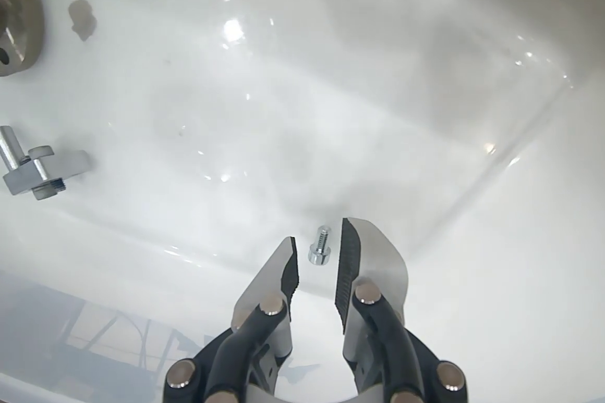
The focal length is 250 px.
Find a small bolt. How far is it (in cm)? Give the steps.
Location: (319, 246)
Endpoints: (317, 265), (324, 226)
Size in the image = √((324 - 317)² + (265 - 226)²) = 40 px
True size ≈ 2.4 cm
Depth = focal length × true size / size in the image = 250 × 2.4 / 40 = 15.0 cm
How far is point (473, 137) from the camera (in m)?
0.11
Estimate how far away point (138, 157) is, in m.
0.13
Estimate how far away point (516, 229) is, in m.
0.14
